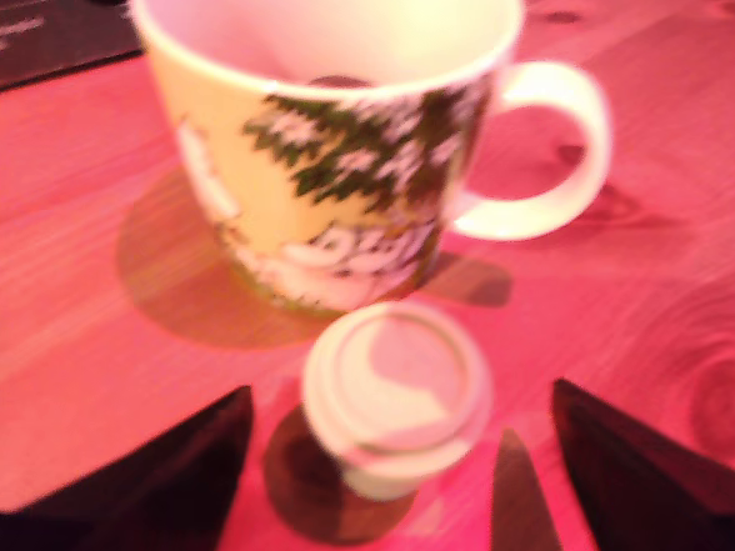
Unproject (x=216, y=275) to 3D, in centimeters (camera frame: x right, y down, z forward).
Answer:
(-4.5, 0.0, 17.0)

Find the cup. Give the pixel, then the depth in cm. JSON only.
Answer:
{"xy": [336, 156], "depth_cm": 10.9}

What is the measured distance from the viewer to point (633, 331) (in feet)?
0.551

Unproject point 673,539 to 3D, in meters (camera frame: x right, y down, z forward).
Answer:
(0.044, 0.038, 0.080)

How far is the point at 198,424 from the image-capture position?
107 mm

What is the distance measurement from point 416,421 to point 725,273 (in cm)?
13.9

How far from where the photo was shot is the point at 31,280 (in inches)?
6.48

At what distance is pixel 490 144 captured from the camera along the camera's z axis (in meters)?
0.218

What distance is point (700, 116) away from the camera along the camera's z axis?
0.238 metres

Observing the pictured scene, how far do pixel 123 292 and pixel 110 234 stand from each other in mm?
24

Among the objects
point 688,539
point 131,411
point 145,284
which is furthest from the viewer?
point 145,284

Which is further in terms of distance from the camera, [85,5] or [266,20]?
[85,5]

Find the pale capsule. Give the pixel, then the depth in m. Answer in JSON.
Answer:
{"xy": [398, 395], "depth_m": 0.105}

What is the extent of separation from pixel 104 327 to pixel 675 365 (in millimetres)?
161

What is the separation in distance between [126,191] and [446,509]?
0.459 feet

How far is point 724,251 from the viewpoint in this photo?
19.0 cm

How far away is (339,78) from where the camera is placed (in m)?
0.176

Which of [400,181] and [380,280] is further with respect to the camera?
[380,280]

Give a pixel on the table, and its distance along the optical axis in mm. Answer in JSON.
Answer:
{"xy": [63, 382], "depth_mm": 146}

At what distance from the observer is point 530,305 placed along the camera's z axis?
6.74 inches
